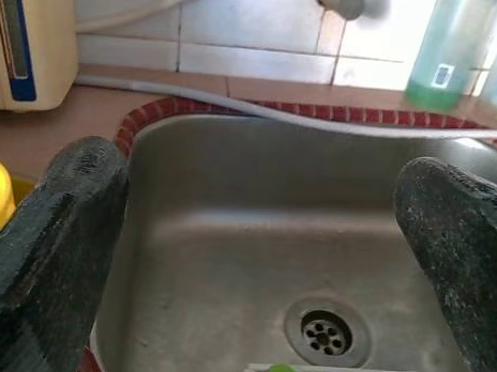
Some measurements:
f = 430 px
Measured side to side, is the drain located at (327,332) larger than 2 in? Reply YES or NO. YES.
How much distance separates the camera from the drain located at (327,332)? Roughly 17.0 in.
